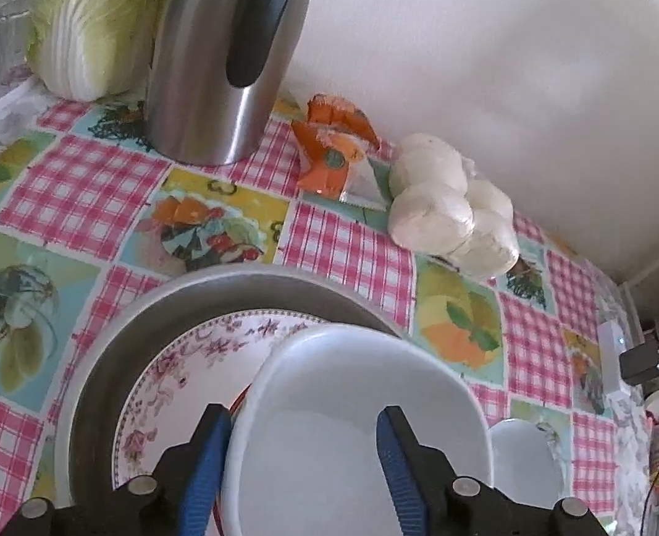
1. As seen in the photo, which lies farther from the camera: the spot at pixel <56, 306> or the spot at pixel <556, 146>?
The spot at pixel <556, 146>.
2. As seen in the photo, which lies farther from the camera: the spot at pixel <453, 504> or the spot at pixel <112, 241>?
The spot at pixel <112, 241>.
3. As seen in the photo, which lies farther from the camera: the spot at pixel <264, 122> or the spot at pixel <611, 265>?
The spot at pixel <611, 265>.
4. Give me the range from the camera to the spot at pixel <162, 198>.
About 30 cm.
